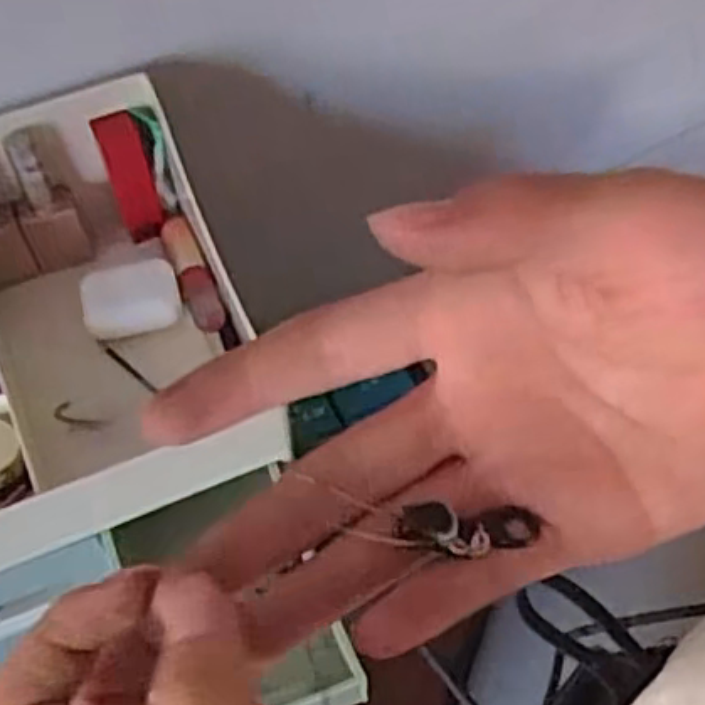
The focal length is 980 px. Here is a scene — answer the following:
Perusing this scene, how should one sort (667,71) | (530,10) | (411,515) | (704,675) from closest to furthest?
1. (411,515)
2. (704,675)
3. (530,10)
4. (667,71)

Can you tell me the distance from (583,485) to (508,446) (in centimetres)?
1.9

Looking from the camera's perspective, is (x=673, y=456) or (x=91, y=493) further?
(x=91, y=493)

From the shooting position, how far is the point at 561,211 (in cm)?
19.0

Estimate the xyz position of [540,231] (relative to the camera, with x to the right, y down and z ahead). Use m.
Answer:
(0.036, -0.023, 0.190)

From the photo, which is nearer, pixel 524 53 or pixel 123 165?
pixel 123 165

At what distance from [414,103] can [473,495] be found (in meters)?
0.458

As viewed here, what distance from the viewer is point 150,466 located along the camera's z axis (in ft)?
1.520

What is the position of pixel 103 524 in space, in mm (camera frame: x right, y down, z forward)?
(-123, 85, 483)

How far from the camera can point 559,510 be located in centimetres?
22.3

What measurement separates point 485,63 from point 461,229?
1.583 ft

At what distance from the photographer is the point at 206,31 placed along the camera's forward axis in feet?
1.967

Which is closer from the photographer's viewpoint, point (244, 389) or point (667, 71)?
point (244, 389)

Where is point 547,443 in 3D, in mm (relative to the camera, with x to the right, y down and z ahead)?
(45, 21, 223)

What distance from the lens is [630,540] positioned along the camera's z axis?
0.733 ft

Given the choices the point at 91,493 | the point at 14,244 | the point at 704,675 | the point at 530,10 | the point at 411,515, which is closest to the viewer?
the point at 411,515

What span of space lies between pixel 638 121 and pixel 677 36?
0.073 meters

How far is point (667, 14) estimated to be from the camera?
66.8 centimetres

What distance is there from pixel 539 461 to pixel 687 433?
35mm

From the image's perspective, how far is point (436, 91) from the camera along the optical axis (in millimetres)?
642

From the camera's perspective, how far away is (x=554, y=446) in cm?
22.3

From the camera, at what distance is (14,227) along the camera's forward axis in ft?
1.771

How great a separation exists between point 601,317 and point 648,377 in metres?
0.024
